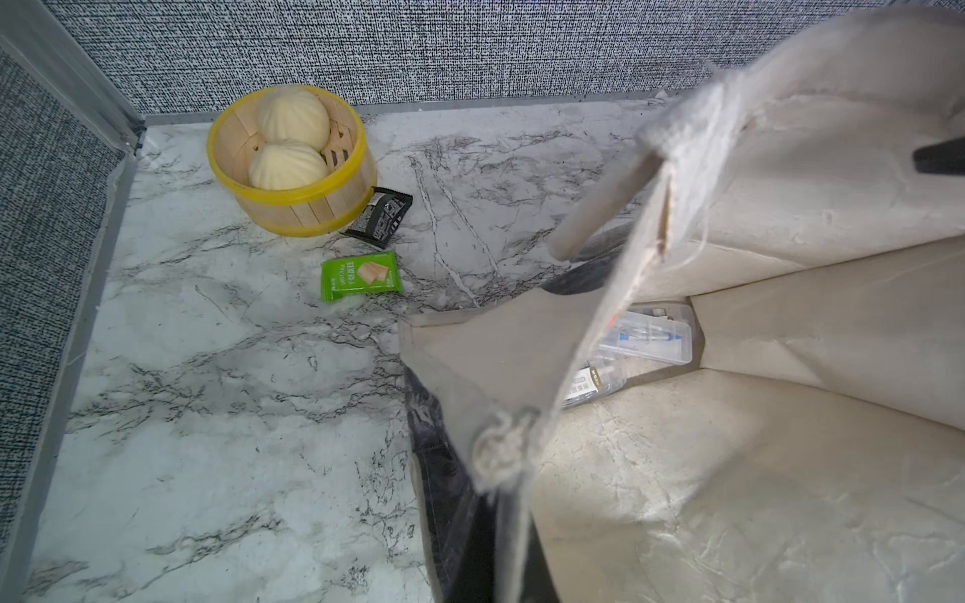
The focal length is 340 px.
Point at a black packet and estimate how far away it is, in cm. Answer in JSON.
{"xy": [380, 216], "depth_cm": 38.8}
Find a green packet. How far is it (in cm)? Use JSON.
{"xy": [360, 276], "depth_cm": 36.4}
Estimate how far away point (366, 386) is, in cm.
33.3
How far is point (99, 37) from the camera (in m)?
0.390
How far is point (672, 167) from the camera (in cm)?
6.8
